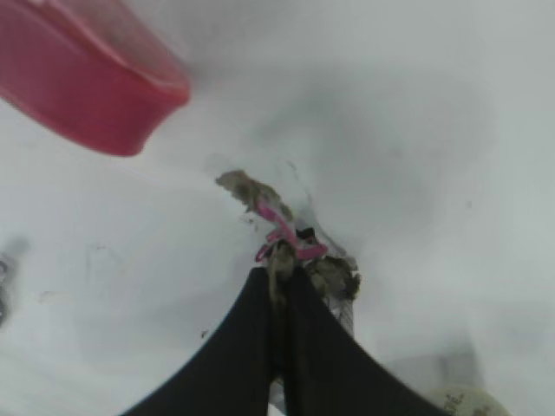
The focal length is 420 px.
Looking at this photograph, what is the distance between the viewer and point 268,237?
0.408 ft

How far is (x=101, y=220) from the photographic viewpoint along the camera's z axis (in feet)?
0.386

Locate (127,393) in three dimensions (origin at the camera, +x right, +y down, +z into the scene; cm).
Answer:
(-5.1, 6.8, 14.5)

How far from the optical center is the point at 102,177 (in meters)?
0.113

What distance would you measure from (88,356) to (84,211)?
53 mm

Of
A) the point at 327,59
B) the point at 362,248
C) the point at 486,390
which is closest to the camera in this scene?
the point at 327,59

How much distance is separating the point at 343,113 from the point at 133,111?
2.15 inches

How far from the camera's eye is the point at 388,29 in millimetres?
103

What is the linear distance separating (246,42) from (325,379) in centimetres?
7.5

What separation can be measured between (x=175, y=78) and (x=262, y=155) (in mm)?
33

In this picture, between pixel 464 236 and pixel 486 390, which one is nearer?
pixel 464 236

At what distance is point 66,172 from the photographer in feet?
0.366

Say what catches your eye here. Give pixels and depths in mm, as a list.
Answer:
- crumpled paper scrap (295,252): 121 mm

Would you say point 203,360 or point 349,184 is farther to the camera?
point 349,184

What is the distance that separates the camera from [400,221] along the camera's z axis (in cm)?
12.5

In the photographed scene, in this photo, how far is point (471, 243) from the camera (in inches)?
5.14

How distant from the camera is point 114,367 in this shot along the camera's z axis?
0.459 ft

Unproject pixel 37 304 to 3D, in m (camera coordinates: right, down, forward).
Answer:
(-0.072, 0.034, 0.128)
